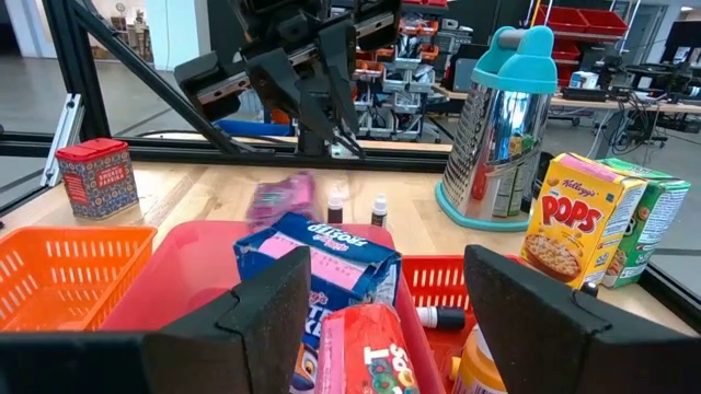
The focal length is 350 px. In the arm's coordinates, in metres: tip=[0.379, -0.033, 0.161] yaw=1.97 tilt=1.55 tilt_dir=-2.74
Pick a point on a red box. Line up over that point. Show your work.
Red box: at (367, 350)
Going straight down, the gripper lands at: (378, 338)
Gap right in the image: about -0.004 m
Gap up in the image: about -0.005 m
Image right, in the arm's axes = (cos(yaw), sin(yaw)) = (cos(1.97), sin(1.97)) = (-0.389, 0.921)
Image up, in the arm's axes = (-sin(yaw), cos(yaw)) = (-0.921, -0.389)
Move = gap right * image right + gap up * image up = -0.004 * (-0.389, 0.921) + (-0.005) * (-0.921, -0.389) = (0.006, -0.002) m
New position = tip + move = (0.379, -0.033) + (0.006, -0.002) = (0.385, -0.035) m
Distance to move = sqrt(0.006^2 + (-0.002)^2) = 0.006 m
Lined up already (within 0.02 m)? 0.006 < 0.02, so yes
